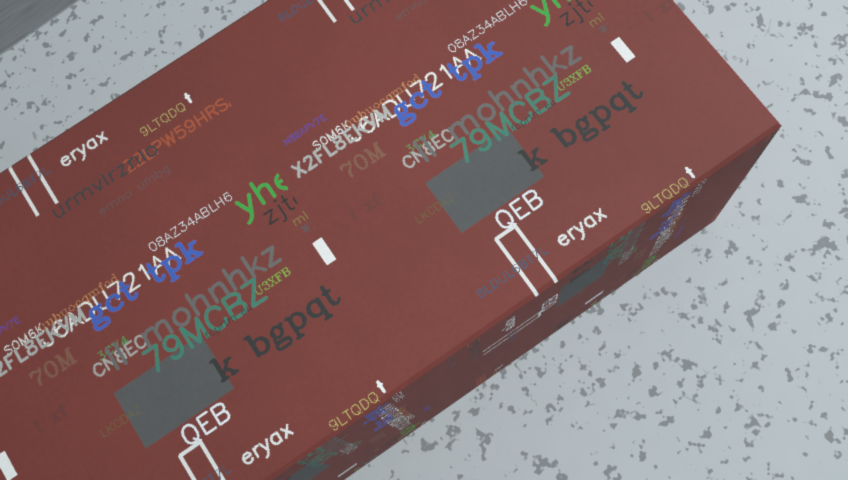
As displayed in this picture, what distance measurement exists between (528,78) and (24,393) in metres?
0.113

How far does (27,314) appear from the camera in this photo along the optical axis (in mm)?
191

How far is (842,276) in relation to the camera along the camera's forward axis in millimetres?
246

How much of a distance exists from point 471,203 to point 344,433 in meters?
0.049

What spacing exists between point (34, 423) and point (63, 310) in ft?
0.071

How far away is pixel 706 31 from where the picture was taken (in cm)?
26.6

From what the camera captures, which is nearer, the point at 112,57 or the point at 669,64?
the point at 669,64

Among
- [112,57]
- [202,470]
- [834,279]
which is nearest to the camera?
[202,470]

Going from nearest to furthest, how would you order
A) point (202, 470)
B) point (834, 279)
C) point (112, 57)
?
1. point (202, 470)
2. point (834, 279)
3. point (112, 57)

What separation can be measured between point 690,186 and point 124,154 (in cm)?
11.0

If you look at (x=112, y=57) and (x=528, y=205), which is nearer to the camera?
(x=528, y=205)

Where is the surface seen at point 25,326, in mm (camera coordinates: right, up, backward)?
(-76, -16, -191)

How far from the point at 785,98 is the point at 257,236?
147 mm

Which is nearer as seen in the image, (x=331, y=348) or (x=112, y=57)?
(x=331, y=348)

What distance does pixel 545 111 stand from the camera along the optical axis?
0.194 meters

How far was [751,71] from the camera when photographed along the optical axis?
262 mm

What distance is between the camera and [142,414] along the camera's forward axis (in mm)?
184

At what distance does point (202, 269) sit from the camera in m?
0.191

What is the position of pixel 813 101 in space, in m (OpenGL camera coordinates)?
(0.101, 0.036, -0.259)

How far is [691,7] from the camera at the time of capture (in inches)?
10.57

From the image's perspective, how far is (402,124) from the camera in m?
0.195

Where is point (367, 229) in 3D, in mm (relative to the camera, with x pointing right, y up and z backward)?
(-11, 2, -190)

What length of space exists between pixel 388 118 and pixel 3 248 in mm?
79
